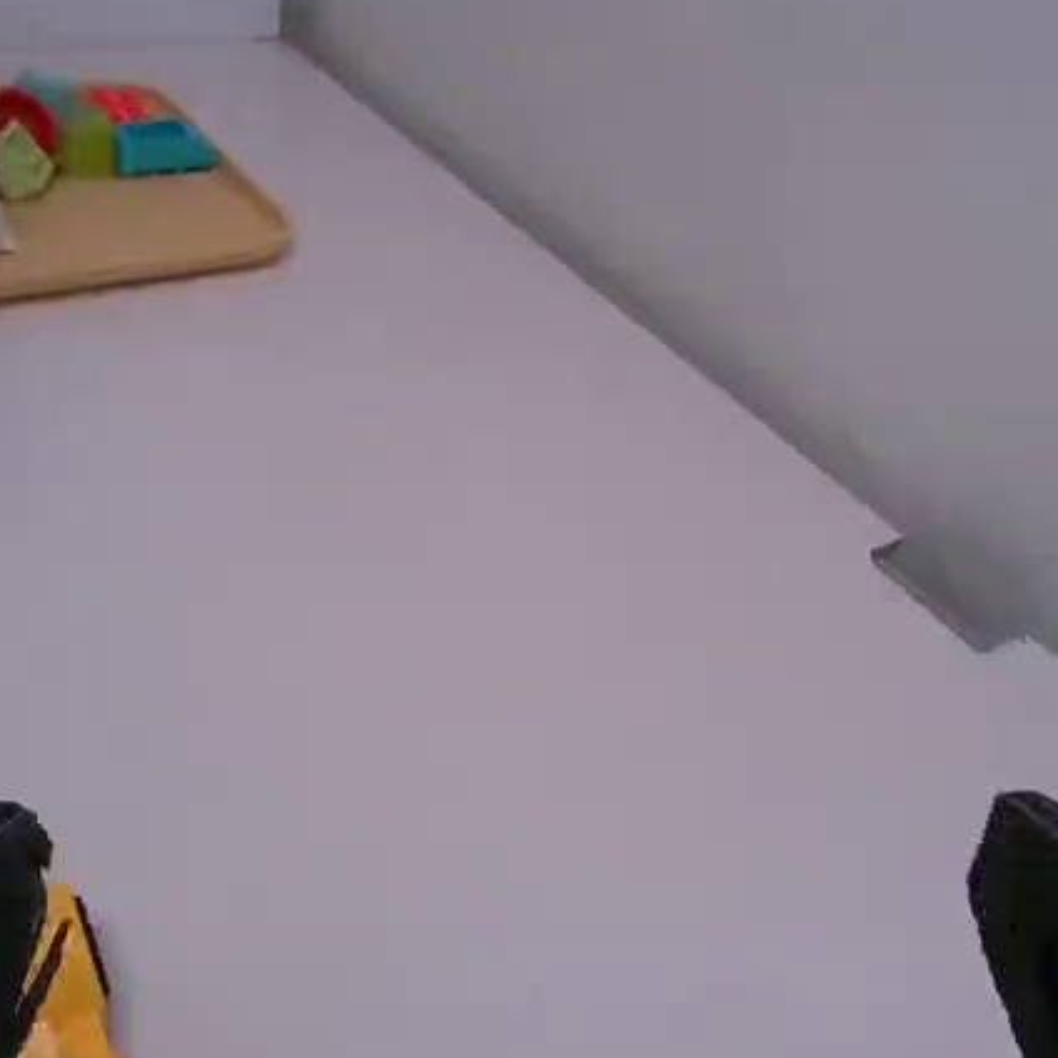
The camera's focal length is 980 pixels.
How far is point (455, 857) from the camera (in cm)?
29.4
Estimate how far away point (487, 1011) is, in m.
0.261
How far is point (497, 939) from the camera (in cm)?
27.7
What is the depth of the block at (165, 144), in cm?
59.7
